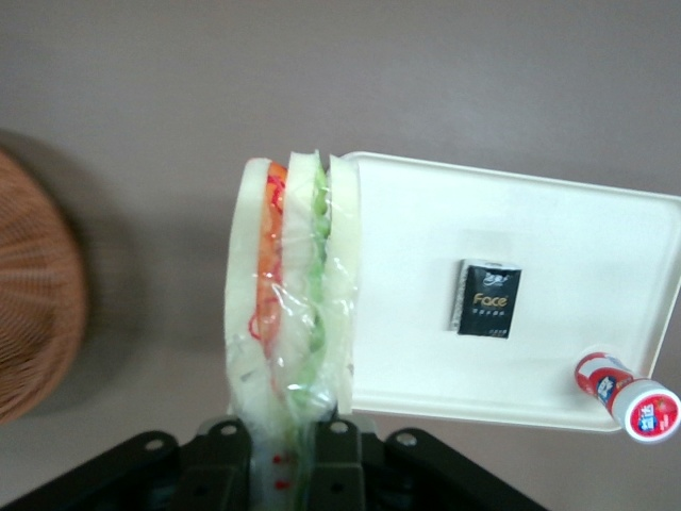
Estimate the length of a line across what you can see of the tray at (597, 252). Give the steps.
Physical size ≈ 26.9 cm
Edges: (494, 421), (516, 174)
Apparent size = √((516 - 494)² + (421 - 174)²) = 248 px
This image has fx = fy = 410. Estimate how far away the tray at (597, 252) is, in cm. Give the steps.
Distance from the camera = focal length × physical size / apparent size = 410 × 26.9 / 248 = 44.5 cm
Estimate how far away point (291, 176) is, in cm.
15.9
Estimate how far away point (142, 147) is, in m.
0.385
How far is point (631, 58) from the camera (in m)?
0.380
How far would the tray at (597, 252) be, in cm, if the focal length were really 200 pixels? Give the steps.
Distance from the camera = focal length × physical size / apparent size = 200 × 26.9 / 248 = 21.7 cm
